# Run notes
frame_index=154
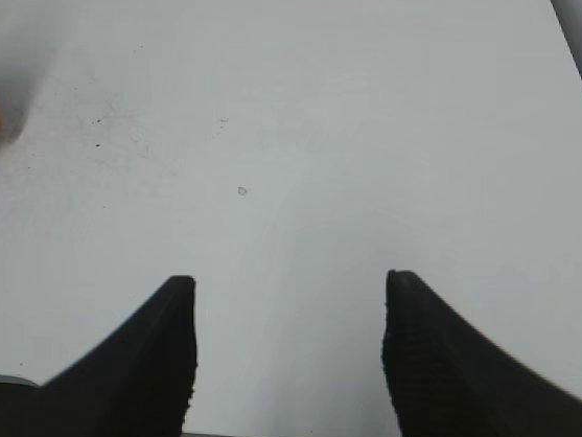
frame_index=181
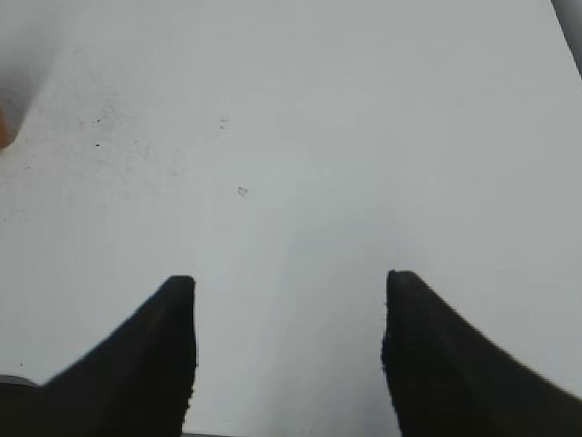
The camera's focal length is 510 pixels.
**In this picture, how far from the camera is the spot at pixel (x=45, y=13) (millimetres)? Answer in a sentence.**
It's about 545 mm away.

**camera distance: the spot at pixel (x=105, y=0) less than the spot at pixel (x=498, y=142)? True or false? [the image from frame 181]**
False

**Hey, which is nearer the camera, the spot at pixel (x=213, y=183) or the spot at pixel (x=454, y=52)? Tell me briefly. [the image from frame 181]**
Looks like the spot at pixel (x=213, y=183).

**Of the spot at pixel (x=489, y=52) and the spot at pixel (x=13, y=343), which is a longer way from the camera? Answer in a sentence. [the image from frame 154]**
It would be the spot at pixel (x=489, y=52).

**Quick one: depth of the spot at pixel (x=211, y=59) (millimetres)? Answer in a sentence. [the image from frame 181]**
The camera is 515 mm from the spot at pixel (x=211, y=59).

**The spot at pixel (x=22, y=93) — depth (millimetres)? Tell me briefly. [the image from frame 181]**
475 mm, roughly.

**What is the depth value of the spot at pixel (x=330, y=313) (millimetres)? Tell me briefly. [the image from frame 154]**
362 mm from the camera.

